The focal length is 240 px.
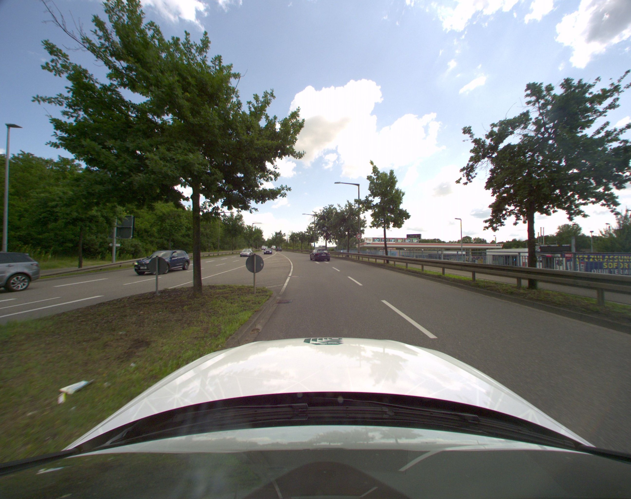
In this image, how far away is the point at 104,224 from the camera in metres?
20.0

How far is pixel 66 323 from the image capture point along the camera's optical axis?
195 inches

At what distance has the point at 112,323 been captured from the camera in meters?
5.13

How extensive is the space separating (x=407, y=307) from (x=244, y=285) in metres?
6.26

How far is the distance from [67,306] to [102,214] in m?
14.5

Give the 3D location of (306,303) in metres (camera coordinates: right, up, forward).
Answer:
(-0.40, -1.63, 7.06)

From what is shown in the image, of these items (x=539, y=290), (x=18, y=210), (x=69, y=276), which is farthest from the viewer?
(x=18, y=210)

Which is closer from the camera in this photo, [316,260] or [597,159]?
[597,159]

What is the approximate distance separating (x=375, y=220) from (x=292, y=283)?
37.2ft

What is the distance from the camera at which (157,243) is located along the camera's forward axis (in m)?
37.5

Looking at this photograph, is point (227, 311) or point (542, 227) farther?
point (542, 227)

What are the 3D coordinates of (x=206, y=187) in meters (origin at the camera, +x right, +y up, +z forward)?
(-2.70, 1.42, 5.60)

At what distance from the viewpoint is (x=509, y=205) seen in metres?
8.84

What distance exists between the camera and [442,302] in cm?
653

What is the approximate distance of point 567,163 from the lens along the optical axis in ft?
20.5

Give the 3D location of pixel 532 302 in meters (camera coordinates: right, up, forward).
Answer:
(5.19, -1.32, 5.76)

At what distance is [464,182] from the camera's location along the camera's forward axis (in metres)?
8.27

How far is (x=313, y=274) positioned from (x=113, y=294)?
9.49 m

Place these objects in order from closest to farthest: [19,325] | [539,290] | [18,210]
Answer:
[19,325]
[539,290]
[18,210]

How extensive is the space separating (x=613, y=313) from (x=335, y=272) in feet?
38.5

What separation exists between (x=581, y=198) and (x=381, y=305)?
693 cm

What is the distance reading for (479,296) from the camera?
7.06m

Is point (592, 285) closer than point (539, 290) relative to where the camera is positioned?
Yes
